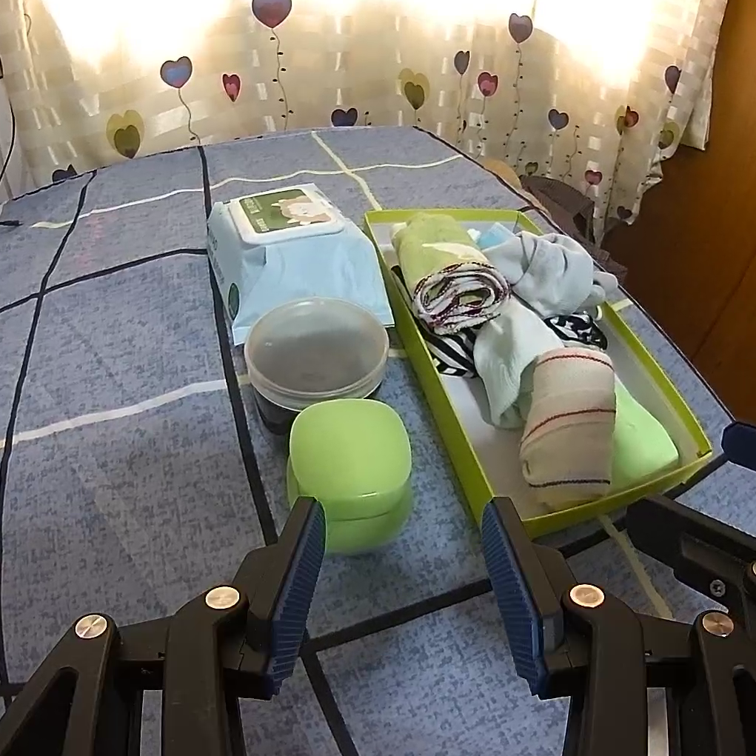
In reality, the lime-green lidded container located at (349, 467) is 48mm wide.
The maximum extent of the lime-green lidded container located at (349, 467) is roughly 68mm.
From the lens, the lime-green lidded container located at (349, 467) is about 169mm away.
